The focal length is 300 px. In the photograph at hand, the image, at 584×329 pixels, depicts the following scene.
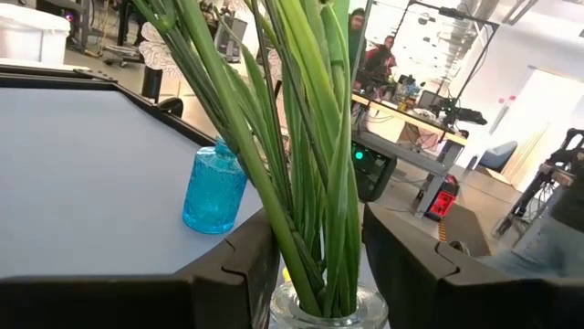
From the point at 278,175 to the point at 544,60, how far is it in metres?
4.585

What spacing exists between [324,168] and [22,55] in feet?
10.524

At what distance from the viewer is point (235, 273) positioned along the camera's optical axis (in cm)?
6.0

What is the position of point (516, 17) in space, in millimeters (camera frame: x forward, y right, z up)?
(3390, 2551, 1708)

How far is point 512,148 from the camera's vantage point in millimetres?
3636

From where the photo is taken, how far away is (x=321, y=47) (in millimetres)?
95

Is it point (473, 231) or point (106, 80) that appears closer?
point (106, 80)

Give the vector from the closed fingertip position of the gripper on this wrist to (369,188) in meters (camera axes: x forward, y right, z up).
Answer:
(2.937, 0.735, -0.220)

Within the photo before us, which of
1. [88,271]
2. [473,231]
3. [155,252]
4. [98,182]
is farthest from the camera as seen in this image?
[473,231]

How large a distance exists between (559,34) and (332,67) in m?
4.650

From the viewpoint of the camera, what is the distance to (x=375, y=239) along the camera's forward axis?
0.309 ft

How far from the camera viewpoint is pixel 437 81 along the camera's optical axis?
3.504 m

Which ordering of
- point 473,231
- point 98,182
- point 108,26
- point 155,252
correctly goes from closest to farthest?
point 155,252, point 98,182, point 473,231, point 108,26

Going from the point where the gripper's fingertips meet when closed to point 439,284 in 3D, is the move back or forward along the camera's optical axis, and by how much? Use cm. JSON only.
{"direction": "back", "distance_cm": 4.7}

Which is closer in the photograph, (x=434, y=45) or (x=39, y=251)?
(x=39, y=251)

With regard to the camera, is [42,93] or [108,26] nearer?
[42,93]

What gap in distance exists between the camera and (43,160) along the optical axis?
34.9cm

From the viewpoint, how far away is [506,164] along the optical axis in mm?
3674

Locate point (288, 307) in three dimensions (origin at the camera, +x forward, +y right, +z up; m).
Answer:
(0.092, -0.002, -0.045)

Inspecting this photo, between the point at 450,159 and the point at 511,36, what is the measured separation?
70.29 inches

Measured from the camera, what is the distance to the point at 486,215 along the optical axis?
3.491m

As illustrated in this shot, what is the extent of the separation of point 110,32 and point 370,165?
3.740 metres

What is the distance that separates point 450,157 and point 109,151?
320.0 centimetres

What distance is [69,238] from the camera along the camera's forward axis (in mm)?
264

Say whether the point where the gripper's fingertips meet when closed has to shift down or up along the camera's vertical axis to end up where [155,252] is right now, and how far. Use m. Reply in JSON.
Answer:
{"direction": "down", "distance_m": 0.066}

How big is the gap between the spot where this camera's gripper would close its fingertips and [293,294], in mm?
29

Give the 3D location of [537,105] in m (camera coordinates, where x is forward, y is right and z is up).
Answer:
(3.457, 2.851, 0.707)
